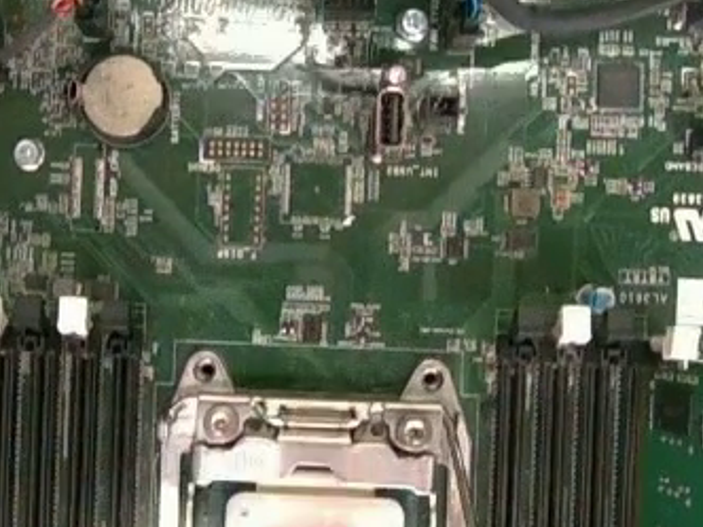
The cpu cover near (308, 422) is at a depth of 200 millimeters.
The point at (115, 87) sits 202 millimeters from the camera.
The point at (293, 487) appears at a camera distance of 198 millimeters.
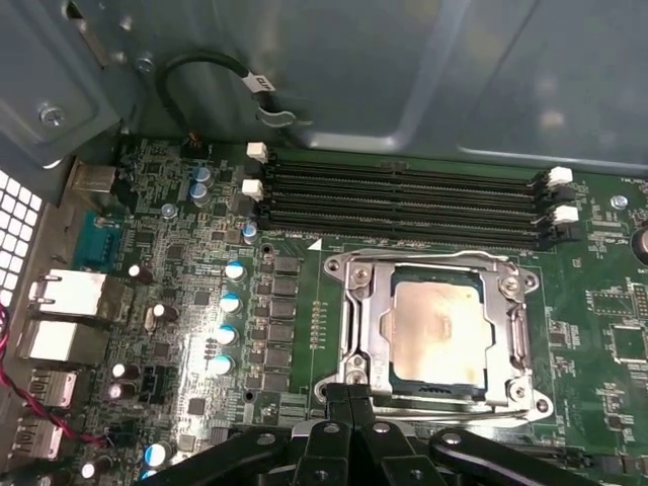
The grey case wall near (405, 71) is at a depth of 161 millimeters.
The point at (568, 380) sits 177 millimeters from the camera.
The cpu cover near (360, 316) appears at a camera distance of 178 millimeters.
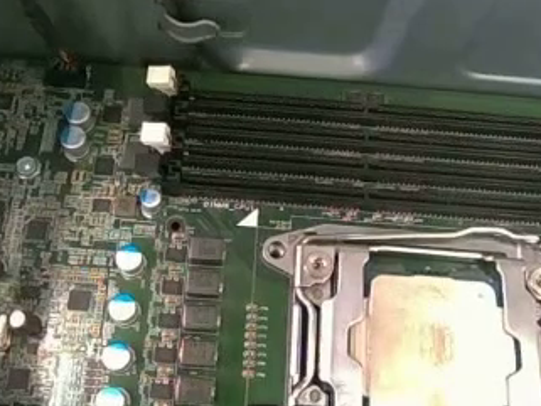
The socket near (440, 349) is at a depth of 197 millimeters.
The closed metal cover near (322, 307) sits 201 millimeters from the camera.
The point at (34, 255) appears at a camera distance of 204 millimeters.
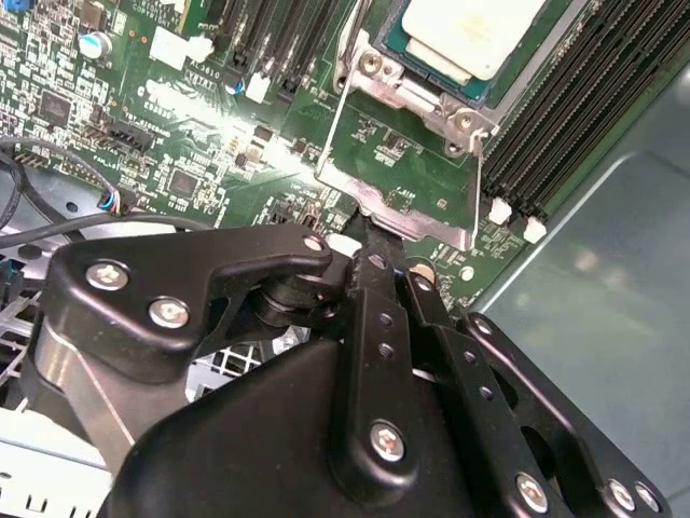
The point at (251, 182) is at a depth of 197 millimeters.
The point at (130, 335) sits 63 millimeters from the camera.
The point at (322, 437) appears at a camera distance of 65 millimeters.
